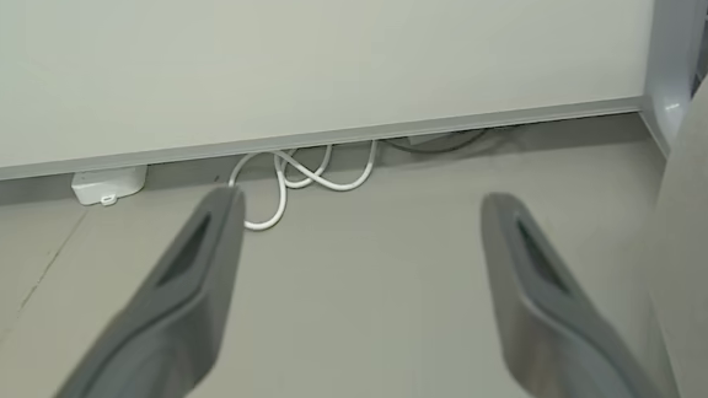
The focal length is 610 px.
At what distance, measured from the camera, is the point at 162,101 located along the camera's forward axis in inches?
28.21

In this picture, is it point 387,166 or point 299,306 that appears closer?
point 299,306

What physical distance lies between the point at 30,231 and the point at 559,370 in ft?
2.900

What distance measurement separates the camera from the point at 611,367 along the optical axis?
70 millimetres

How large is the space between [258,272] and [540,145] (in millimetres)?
382

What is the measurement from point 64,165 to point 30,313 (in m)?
0.200

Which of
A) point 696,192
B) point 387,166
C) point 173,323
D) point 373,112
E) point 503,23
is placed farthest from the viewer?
point 387,166

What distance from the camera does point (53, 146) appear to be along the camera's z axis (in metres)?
0.777

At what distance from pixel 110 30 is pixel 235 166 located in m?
0.257

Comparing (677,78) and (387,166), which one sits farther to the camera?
(387,166)

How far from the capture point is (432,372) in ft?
1.827

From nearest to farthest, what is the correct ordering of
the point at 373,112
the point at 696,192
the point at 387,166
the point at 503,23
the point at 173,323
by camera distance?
the point at 173,323
the point at 696,192
the point at 503,23
the point at 373,112
the point at 387,166

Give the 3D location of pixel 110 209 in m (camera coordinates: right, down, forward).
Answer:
(-0.334, 0.014, 0.828)

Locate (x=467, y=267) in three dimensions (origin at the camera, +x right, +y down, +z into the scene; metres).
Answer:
(0.119, 0.072, 0.638)

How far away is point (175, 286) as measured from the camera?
0.084m

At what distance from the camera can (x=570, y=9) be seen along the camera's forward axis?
601 mm

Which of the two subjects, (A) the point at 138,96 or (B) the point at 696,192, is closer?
(B) the point at 696,192

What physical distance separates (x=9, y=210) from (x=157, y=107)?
1.064 feet

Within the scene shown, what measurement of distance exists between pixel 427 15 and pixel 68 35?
0.396 m

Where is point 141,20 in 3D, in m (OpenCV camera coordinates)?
(-0.229, -0.193, 0.644)

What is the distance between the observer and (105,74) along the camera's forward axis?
69.5cm

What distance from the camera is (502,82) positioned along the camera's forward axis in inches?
26.24

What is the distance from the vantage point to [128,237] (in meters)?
0.777
